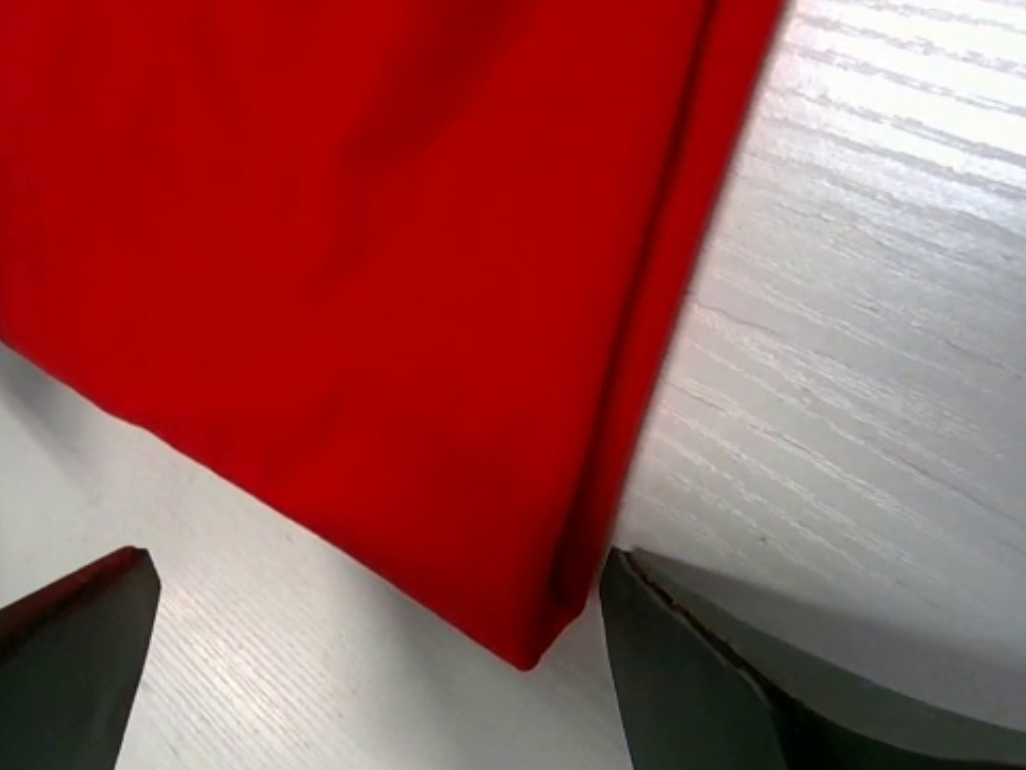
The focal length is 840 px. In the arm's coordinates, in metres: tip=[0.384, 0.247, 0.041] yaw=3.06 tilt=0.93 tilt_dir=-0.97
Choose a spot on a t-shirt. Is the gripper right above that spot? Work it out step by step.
T-shirt: pixel (329, 207)
Spot straight below the gripper: (458, 541)
Error right in the image: about -0.032 m
Error up in the image: about 0.066 m
Image right, in the arm's axes = (cos(yaw), sin(yaw)) = (cos(3.06), sin(3.06)) = (-0.997, 0.082)
Image up, in the arm's axes = (-sin(yaw), cos(yaw)) = (-0.082, -0.997)
Move = error right * image right + error up * image up = -0.032 * (-0.997, 0.082) + 0.066 * (-0.082, -0.997) = (0.026, -0.068) m
Goal = tip + move = (0.384, 0.247) + (0.026, -0.068) = (0.410, 0.179) m
Length of the move = sqrt(0.026^2 + (-0.068)^2) = 0.073 m
Lined up (within 0.02 m)? 0.073 >= 0.02, so no
